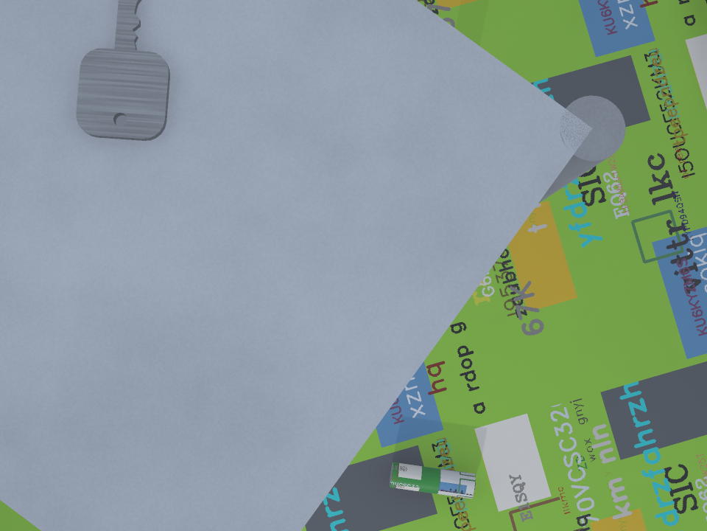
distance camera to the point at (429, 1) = 94.6 cm
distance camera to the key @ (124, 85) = 31.9 cm
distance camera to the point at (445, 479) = 89.8 cm
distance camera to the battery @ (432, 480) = 89.7 cm
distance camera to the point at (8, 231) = 31.9 cm
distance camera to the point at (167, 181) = 32.1 cm
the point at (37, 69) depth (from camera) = 32.2 cm
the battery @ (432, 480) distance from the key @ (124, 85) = 63.7 cm
